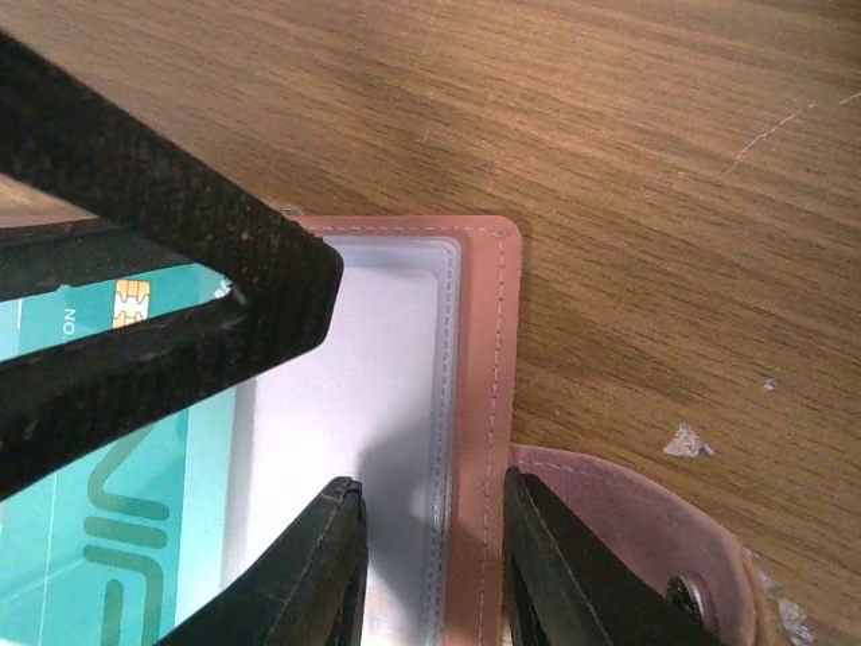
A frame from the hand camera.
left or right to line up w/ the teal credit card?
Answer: Left.
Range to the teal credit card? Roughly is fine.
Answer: Approx. 11 centimeters.
